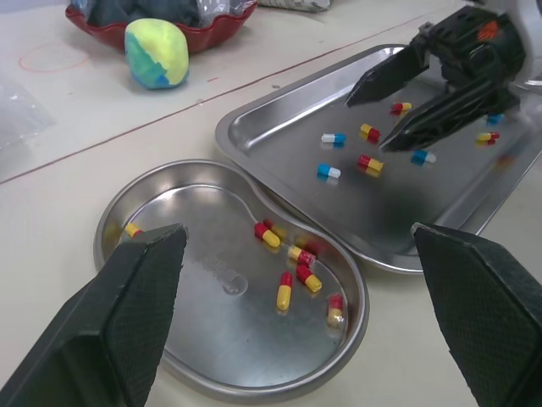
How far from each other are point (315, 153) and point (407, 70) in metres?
0.104

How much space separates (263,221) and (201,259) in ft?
0.158

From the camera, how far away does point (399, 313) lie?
188mm

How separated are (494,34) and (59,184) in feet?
1.063

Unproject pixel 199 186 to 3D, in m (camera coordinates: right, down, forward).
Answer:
(-0.057, -0.014, 0.255)

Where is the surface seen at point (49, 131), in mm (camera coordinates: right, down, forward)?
(-209, -68, 306)

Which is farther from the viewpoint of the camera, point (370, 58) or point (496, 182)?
point (370, 58)

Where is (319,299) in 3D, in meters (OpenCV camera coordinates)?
(0.027, 0.055, 0.194)

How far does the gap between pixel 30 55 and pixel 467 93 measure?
0.497 m

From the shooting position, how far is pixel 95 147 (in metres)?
0.290

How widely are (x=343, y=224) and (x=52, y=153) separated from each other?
25.3 cm

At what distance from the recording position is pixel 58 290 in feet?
0.633

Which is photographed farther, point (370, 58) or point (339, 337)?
point (370, 58)

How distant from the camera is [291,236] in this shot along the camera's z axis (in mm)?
218

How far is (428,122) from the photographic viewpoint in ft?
0.723

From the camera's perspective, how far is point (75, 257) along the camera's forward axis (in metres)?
0.209

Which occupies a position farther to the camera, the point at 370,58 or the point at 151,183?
the point at 370,58

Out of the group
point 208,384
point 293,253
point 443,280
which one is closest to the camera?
point 443,280

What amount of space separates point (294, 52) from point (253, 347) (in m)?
0.384

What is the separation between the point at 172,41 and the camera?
327 mm

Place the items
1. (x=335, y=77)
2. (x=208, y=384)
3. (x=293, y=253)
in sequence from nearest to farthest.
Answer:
1. (x=208, y=384)
2. (x=293, y=253)
3. (x=335, y=77)

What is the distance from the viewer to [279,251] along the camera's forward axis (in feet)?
0.720

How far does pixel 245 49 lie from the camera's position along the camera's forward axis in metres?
0.443
